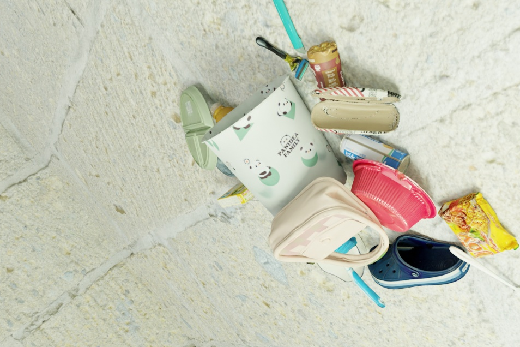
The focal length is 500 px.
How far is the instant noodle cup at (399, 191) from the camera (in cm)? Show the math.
Edge pixels: (356, 159), (415, 224)
True span parallel to the image plane ≈ 17.3 cm
Span in the image = √((415 - 356)² + (224 - 159)²) = 88 px
Distance from the camera = focal length × true span / span in the image = 500 × 17.3 / 88 = 98.3 cm
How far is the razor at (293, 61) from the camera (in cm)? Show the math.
Edge pixels: (255, 40), (308, 67)
True span parallel to the image plane ≈ 12.1 cm
Span in the image = √((308 - 255)² + (67 - 40)²) = 59 px
Distance from the camera = focal length × true span / span in the image = 500 × 12.1 / 59 = 102.5 cm
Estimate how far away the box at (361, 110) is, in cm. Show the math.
Edge pixels: (311, 111), (399, 113)
True span parallel to the image plane ≈ 15.9 cm
Span in the image = √((399 - 311)² + (113 - 111)²) = 88 px
Distance from the camera = focal length × true span / span in the image = 500 × 15.9 / 88 = 90.3 cm
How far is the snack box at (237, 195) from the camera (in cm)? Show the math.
Edge pixels: (221, 207), (247, 188)
True span parallel to the image plane ≈ 8.9 cm
Span in the image = √((247 - 221)² + (207 - 188)²) = 32 px
Distance from the camera = focal length × true span / span in the image = 500 × 8.9 / 32 = 139.1 cm
